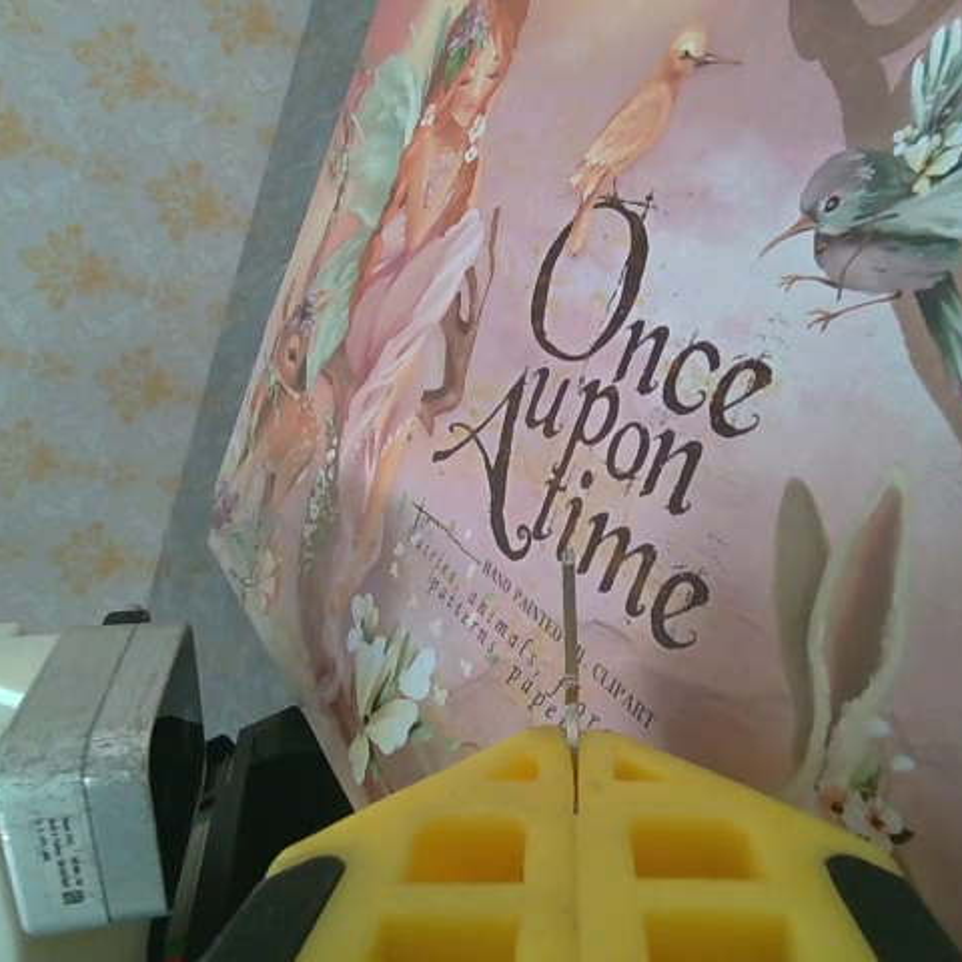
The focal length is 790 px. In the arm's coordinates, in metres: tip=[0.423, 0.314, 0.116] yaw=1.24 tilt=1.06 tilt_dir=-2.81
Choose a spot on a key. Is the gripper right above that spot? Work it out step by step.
Key: at (570, 640)
Where the gripper would land: (649, 765)
Error right in the image ≈ -0.012 m
Error up in the image ≈ 0.017 m
Image right, in the arm's axes = (cos(yaw), sin(yaw)) = (cos(1.24), sin(1.24)) = (0.325, 0.946)
Image up, in the arm's axes = (-sin(yaw), cos(yaw)) = (-0.946, 0.325)
Move = error right × image right + error up × image up = -0.012 × (0.325, 0.946) + 0.017 × (-0.946, 0.325) = (-0.020, -0.006) m
Goal = tip + move = (0.423, 0.314) + (-0.020, -0.006) = (0.403, 0.308) m
Distance to move = √((-0.020)² + (-0.006)²) = 0.021 m
Lined up (within 0.02 m)? 0.021 ≥ 0.02, so no
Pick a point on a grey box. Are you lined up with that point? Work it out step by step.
Grey box: at (85, 804)
Where the gripper would land: (649, 765)
Error right in the image ≈ -0.083 m
Error up in the image ≈ -0.007 m
Image right, in the arm's axes = (cos(yaw), sin(yaw)) = (cos(1.24), sin(1.24)) = (0.325, 0.946)
Image up, in the arm's axes = (-sin(yaw), cos(yaw)) = (-0.946, 0.325)
Move = error right × image right + error up × image up = -0.083 × (0.325, 0.946) + (-0.007) × (-0.946, 0.325) = (-0.020, -0.081) m
Goal = tip + move = (0.423, 0.314) + (-0.020, -0.081) = (0.403, 0.233) m
Distance to move = √((-0.020)² + (-0.081)²) = 0.083 m
Lined up (within 0.02 m)? 0.083 ≥ 0.02, so no
